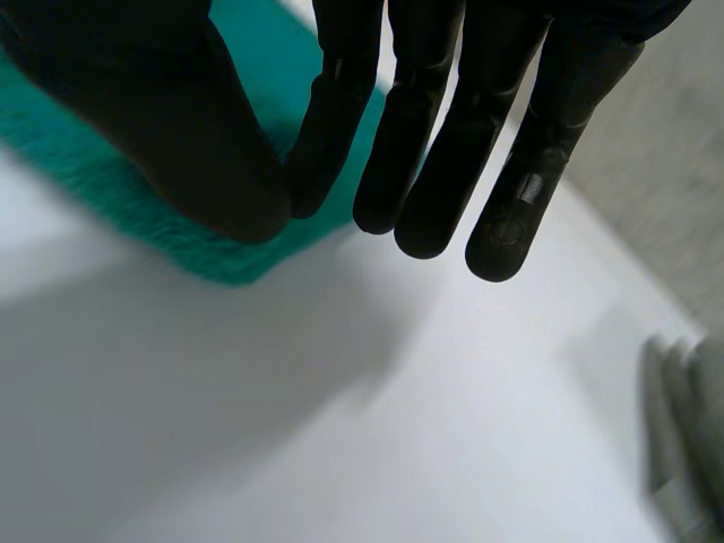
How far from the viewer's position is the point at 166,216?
14.2 cm

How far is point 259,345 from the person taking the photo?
0.140 m

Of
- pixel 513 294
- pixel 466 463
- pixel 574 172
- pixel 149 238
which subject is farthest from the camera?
pixel 574 172

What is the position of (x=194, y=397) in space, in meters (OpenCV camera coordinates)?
(-0.044, 0.035, 0.118)

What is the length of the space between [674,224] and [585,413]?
440 mm

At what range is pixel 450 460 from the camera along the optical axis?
0.158m

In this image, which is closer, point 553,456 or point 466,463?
point 466,463

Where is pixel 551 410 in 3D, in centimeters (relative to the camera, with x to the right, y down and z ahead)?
(9.3, 6.9, 21.4)

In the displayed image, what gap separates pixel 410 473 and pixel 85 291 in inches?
4.39

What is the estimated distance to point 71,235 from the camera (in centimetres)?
12.3

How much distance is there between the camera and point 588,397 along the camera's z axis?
24.2cm

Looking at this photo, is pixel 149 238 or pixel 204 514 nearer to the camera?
pixel 204 514

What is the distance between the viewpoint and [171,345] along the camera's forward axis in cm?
12.2

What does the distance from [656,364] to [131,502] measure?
35.3cm

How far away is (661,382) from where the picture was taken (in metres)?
0.301

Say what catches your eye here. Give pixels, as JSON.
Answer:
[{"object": "green towel", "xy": [216, 258]}]

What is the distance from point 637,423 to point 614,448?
4.3 cm

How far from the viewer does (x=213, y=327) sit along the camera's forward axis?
134 millimetres
